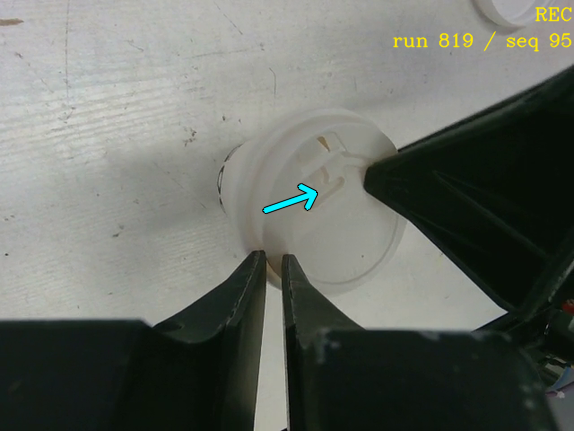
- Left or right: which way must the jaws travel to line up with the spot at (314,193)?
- Right.
